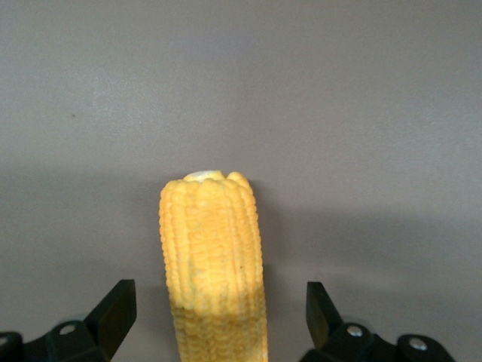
Measured at the fingertips, my distance to the corn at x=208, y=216 is 5.3 cm.
